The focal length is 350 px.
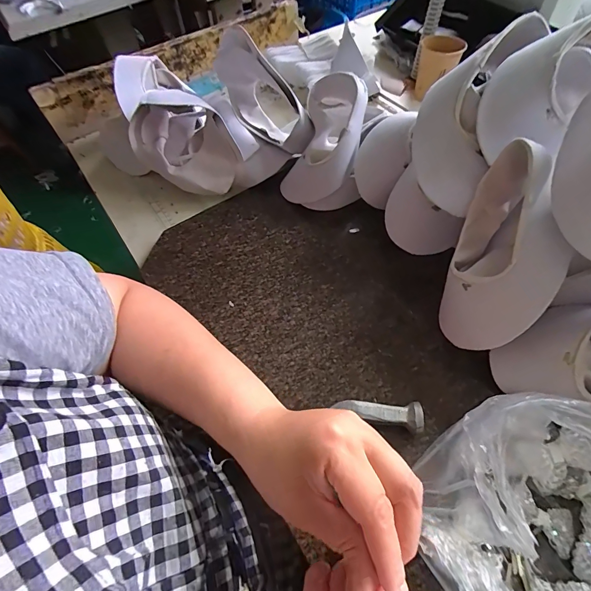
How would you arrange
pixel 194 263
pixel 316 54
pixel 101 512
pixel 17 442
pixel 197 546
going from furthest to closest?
1. pixel 316 54
2. pixel 194 263
3. pixel 197 546
4. pixel 101 512
5. pixel 17 442

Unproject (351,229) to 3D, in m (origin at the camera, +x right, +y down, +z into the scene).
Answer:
(0.076, -0.088, 0.468)

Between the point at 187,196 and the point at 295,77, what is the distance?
0.312 meters

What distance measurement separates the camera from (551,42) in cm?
30.3

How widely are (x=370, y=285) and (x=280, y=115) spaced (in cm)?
40.1

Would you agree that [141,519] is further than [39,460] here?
Yes

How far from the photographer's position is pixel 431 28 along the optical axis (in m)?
0.587

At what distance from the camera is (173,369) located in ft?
0.936

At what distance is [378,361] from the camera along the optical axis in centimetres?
37.6

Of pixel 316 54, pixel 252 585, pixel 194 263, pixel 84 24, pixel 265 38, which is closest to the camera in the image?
pixel 252 585

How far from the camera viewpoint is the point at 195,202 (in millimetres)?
525

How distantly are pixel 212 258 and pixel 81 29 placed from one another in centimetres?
110.6

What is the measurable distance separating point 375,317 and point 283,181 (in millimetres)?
244

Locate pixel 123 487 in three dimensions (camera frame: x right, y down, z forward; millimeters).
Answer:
(-103, 115, 208)

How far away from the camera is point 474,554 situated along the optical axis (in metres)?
0.269

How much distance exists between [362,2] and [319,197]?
1296 mm

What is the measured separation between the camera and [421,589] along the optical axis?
276 millimetres

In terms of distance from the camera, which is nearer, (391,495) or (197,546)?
(391,495)

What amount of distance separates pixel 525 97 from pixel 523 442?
306 millimetres

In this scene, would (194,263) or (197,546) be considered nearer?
(197,546)

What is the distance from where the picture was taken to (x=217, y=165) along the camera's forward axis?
0.494m

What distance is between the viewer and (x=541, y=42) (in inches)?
12.11

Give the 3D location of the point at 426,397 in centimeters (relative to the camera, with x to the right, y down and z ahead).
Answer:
(13.3, 10.3, 35.2)
